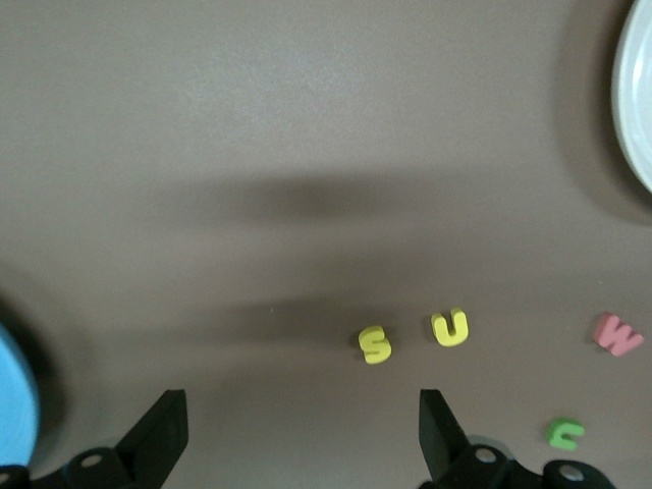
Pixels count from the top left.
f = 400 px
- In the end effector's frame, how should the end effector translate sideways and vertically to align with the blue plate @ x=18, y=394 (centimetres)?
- It's 19.6 cm left and 4.3 cm down.
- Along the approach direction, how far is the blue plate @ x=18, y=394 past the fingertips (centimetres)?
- Approximately 9.3 cm.
